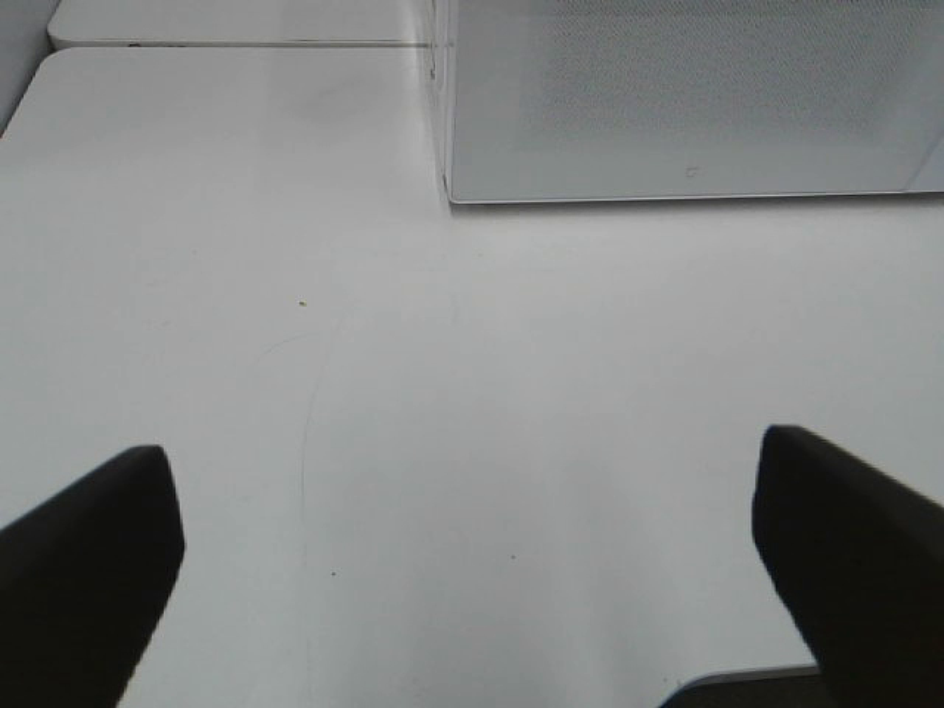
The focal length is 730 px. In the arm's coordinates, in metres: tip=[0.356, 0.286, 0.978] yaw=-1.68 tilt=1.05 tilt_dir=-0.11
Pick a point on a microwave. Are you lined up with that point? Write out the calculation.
Microwave: at (568, 99)
Spot straight below the gripper: below the picture
Offset right in the picture ~ 0.070 m
Offset up in the picture ~ 0.359 m
Picture right, in the arm's axes = (cos(yaw), sin(yaw)) = (cos(-1.68), sin(-1.68)) = (-0.109, -0.994)
Picture up, in the arm's axes = (-sin(yaw), cos(yaw)) = (0.994, -0.109)
Move = offset right * picture right + offset up * picture up = 0.070 * (-0.109, -0.994) + 0.359 * (0.994, -0.109) = (0.349, -0.109) m
New position = tip + move = (0.356, 0.286) + (0.349, -0.109) = (0.705, 0.177) m
Distance to move = sqrt(0.349**2 + (-0.109)**2) = 0.366 m
Lined up (within 0.02 m)? 0.366 >= 0.02, so no
